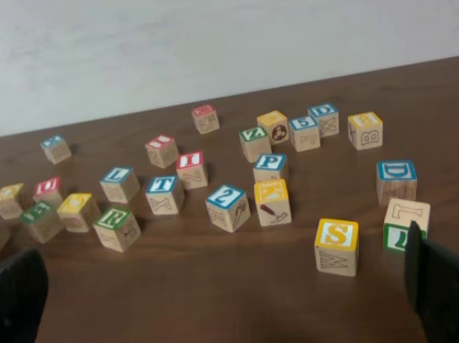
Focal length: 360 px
> How much space is there between your fingertips and the block at column 338, row 232, in millimetres? No need to be exact. Number only.
207
> Should the hand be moved left or right to match up with the red-faced cube at column 192, row 170?
left
> Measured only along the gripper's pointing direction, how far away from the fingertips is the red-faced cube at column 192, row 170, in millimetres? No need to be exact. Number only.
284
